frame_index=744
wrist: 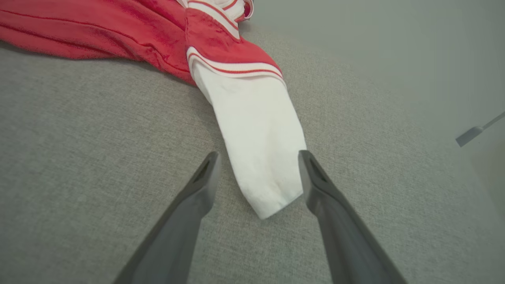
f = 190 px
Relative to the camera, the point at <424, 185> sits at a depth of 19.8 centimeters.
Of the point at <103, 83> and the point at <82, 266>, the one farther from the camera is the point at <103, 83>.
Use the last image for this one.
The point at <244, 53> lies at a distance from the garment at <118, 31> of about 11.6 centimeters.
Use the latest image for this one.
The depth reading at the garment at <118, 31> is 17.0 centimeters.
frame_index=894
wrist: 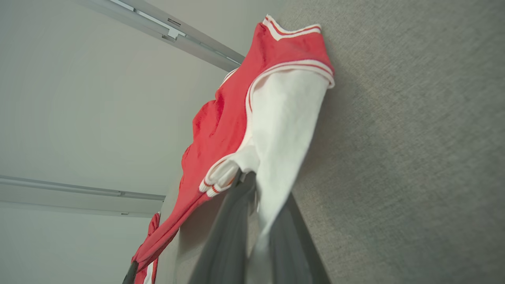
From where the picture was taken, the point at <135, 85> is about 64.7 centimeters away.
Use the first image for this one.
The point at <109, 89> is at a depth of 16.2 centimeters.
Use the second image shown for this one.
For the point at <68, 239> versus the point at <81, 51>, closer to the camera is the point at <81, 51>.
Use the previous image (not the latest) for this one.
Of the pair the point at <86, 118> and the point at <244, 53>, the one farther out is the point at <244, 53>.
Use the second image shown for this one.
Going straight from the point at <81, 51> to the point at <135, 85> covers 16.4 centimeters.
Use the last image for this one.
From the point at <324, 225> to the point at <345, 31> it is 17.2 centimeters.
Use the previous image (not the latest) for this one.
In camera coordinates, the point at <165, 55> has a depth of 18.1 centimeters.
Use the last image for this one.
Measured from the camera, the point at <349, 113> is 15.1 centimeters away.
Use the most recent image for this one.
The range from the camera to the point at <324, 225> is 14.3 centimeters.
